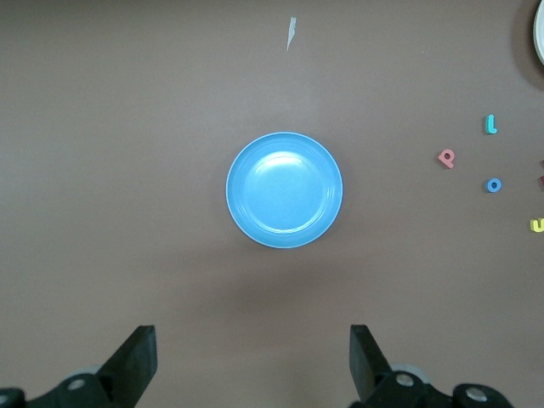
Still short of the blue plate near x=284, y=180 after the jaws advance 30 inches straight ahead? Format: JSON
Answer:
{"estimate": false}
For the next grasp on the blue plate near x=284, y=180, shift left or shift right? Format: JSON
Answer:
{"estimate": "right"}
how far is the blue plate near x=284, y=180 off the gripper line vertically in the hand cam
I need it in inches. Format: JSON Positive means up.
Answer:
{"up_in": 2.9}
